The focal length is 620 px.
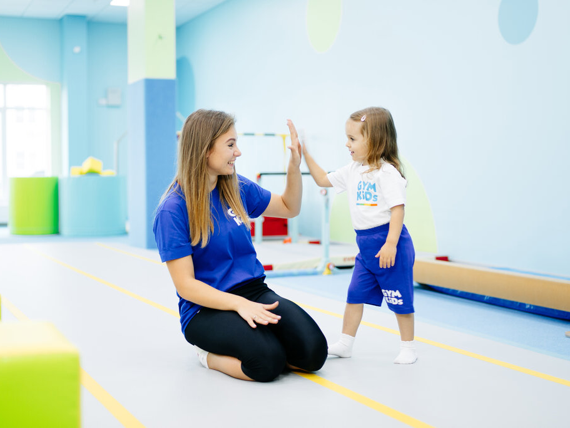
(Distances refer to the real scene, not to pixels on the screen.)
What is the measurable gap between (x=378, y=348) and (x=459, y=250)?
265 centimetres

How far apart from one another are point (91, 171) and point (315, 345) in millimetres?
6438

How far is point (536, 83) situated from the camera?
4.52 m

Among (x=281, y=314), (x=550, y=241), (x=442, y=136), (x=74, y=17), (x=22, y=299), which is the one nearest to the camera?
(x=281, y=314)

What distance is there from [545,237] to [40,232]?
6399 millimetres

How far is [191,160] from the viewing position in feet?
7.91

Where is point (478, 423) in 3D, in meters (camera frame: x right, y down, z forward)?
(0.60, 0.65, 1.94)

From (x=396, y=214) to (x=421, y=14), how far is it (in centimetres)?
362

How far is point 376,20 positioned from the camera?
6.13 metres

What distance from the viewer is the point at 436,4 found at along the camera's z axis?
539 centimetres

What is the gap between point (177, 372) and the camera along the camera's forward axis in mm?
2440

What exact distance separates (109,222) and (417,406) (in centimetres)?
671

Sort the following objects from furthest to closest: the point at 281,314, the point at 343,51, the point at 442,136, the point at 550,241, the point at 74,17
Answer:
the point at 74,17
the point at 343,51
the point at 442,136
the point at 550,241
the point at 281,314

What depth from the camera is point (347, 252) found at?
5.66m

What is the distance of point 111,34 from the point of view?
11265 millimetres

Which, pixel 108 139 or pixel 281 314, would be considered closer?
pixel 281 314

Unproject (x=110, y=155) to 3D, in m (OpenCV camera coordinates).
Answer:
(-3.22, -1.07, 11.39)

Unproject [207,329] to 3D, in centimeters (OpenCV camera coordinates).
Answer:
(-30, 44, 237)

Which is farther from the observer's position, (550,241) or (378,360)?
(550,241)

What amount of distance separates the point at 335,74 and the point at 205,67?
410cm

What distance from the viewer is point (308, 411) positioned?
203 centimetres

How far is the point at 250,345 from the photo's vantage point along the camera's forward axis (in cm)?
226
